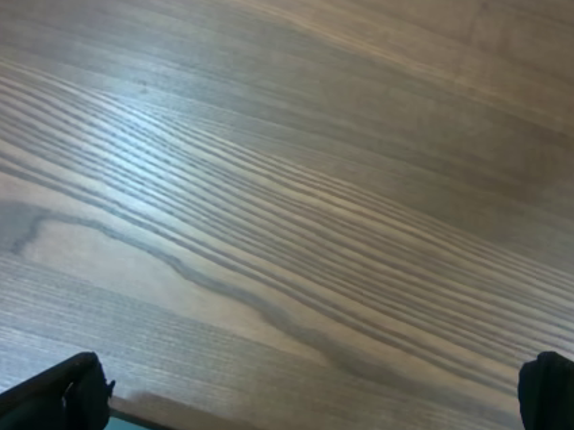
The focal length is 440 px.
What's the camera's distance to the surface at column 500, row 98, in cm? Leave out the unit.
39.8
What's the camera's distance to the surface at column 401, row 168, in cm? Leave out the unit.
38.5
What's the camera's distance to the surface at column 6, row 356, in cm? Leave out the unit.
35.9
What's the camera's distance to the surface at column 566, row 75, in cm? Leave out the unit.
40.2
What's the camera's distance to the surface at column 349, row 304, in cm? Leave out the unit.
36.5
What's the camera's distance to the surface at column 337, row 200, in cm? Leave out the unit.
38.0
